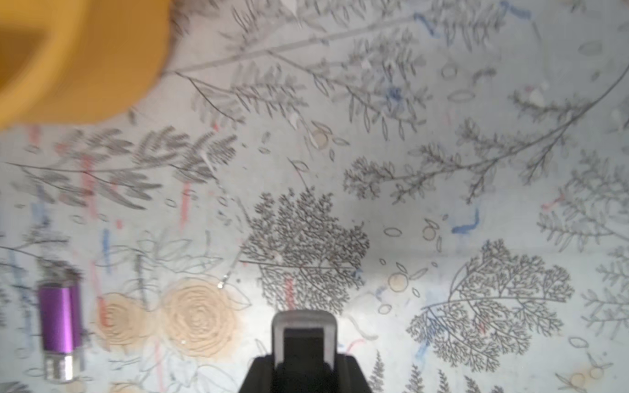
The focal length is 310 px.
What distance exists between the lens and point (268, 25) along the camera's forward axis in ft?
0.445

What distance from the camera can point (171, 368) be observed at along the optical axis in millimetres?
154

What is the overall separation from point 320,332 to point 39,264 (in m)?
0.154

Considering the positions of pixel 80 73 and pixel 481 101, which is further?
pixel 481 101

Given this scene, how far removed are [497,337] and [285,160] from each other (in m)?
0.127

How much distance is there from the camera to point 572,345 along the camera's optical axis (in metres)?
0.149

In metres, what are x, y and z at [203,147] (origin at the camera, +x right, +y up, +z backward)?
(-0.052, 0.021, -0.142)

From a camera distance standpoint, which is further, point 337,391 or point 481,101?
point 481,101

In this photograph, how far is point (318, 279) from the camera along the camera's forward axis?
0.148m

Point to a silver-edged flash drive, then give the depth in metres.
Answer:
(303, 337), 0.082 metres

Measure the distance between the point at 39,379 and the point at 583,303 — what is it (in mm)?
271

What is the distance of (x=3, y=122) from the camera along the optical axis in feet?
0.251

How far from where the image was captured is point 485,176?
0.141 m

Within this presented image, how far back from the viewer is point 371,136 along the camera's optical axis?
14.0 centimetres

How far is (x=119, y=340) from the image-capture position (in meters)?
0.153

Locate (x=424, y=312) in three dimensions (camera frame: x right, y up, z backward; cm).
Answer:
(5.2, -5.1, -14.9)

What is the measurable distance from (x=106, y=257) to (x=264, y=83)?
11.0cm
